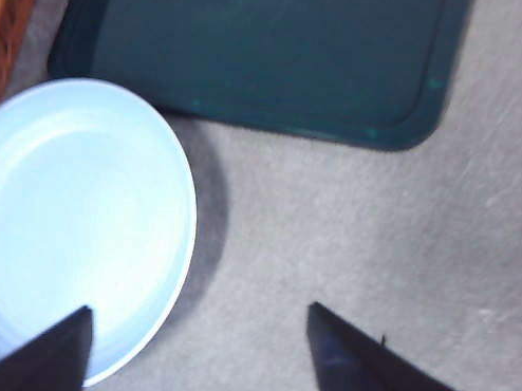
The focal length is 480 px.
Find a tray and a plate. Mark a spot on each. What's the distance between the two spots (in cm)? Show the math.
Tray: pixel (277, 38), depth ≈ 29.7 cm
Plate: pixel (59, 222), depth ≈ 32.5 cm
Gap in the image plane ≈ 18.5 cm
Depth gap = 32.5 - 29.7 = 2.8 cm
Total distance = sqrt(gap in the image plane^2 + depth gap^2) = sqrt(18.5^2 + 2.8^2) = 18.7 cm
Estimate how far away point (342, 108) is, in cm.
27.4
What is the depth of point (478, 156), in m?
0.246
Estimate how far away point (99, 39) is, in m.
0.347
